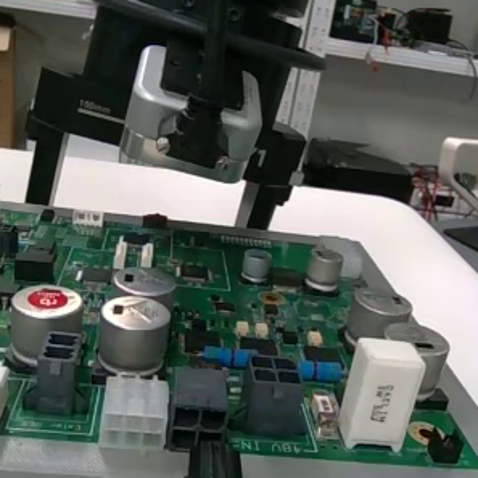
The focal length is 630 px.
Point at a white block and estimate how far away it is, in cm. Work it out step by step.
Location: (380, 391)
Endpoints: (369, 443), (394, 342)
Size in pixels = √((394 - 369)² + (443 - 342)²) = 104 px
Actual size ≈ 2.5 cm
Depth = focal length × actual size / size in pixels = 630 × 2.5 / 104 = 15.1 cm
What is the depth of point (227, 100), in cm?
19.1
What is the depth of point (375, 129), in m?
3.10
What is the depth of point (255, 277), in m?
0.23
